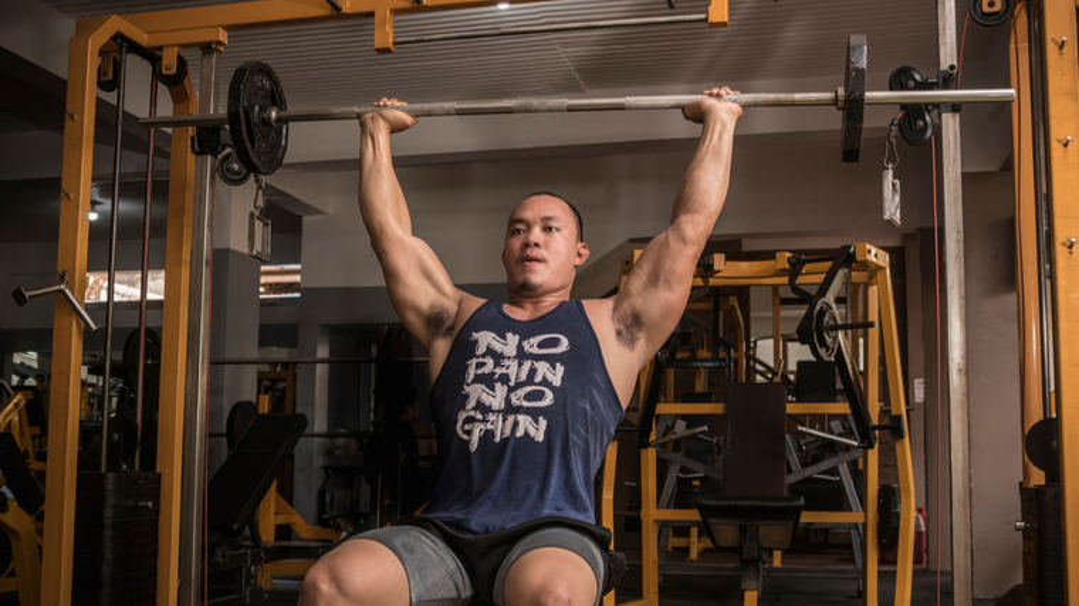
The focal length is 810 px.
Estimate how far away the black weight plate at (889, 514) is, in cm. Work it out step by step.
Edges: (888, 483), (887, 552)
True size ≈ 27.3 cm
Size in pixels = √((888 − 887)² + (552 − 483)²) = 69 px
Distance = focal length × true size / size in pixels = 810 × 27.3 / 69 = 320.5 cm
